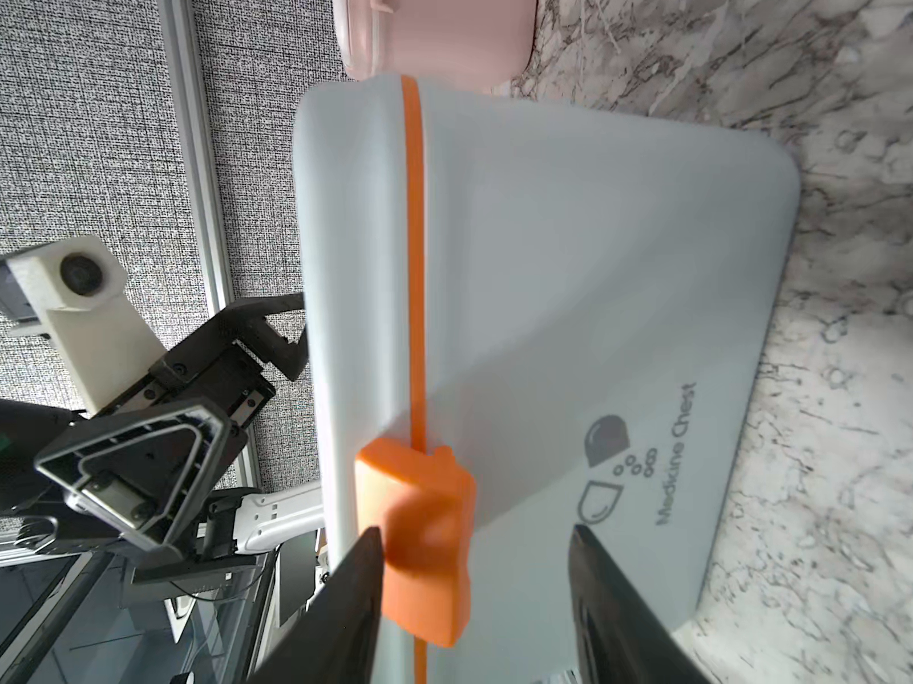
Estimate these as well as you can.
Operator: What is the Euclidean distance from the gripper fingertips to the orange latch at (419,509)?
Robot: around 2.0 cm
